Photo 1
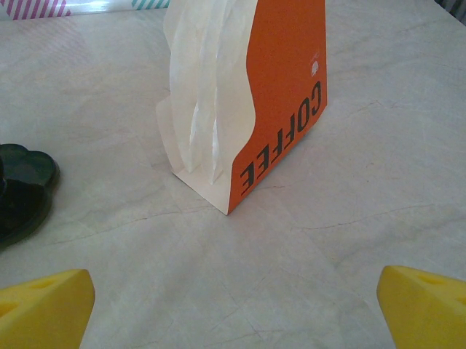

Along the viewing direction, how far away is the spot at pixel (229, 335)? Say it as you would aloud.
fourteen centimetres
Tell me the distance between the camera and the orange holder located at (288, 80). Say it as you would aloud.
seventeen centimetres
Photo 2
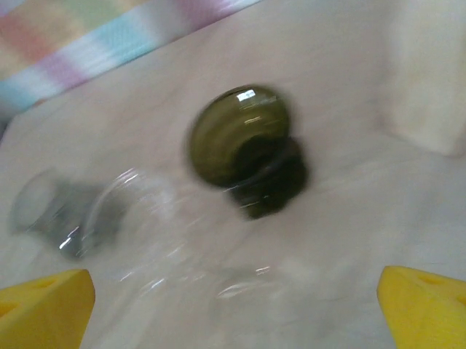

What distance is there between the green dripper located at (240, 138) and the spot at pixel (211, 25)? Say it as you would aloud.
thirty-one centimetres
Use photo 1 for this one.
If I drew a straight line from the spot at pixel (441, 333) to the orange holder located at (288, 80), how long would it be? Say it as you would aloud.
fourteen centimetres
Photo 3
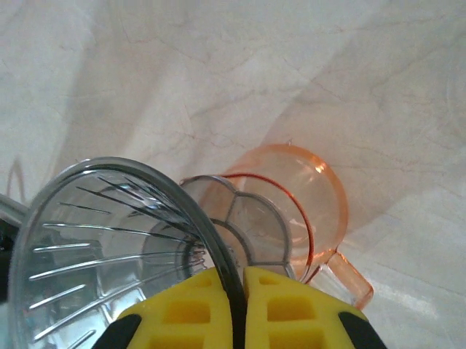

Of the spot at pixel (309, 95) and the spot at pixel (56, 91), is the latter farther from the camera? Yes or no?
yes
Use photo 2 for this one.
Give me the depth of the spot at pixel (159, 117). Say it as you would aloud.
forty-five centimetres
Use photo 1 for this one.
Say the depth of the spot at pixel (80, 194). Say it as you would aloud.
twenty centimetres
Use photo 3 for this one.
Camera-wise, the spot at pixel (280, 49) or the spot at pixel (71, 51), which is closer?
the spot at pixel (280, 49)
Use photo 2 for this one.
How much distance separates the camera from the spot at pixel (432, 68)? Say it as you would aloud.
twenty-three centimetres
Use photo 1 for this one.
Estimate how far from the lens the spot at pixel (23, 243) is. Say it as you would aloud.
eighteen centimetres
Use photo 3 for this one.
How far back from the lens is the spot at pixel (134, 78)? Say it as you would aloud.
twenty-nine centimetres
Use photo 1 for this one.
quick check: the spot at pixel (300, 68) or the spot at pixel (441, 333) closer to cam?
the spot at pixel (441, 333)
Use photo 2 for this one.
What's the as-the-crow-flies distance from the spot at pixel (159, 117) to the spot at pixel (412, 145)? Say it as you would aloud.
thirty-four centimetres
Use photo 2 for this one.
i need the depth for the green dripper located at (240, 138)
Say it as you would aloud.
twenty-nine centimetres
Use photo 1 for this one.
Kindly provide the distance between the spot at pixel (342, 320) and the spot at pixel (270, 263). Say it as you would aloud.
four centimetres
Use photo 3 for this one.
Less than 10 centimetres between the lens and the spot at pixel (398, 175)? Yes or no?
no
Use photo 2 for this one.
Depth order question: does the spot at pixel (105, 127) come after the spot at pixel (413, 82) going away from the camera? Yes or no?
yes
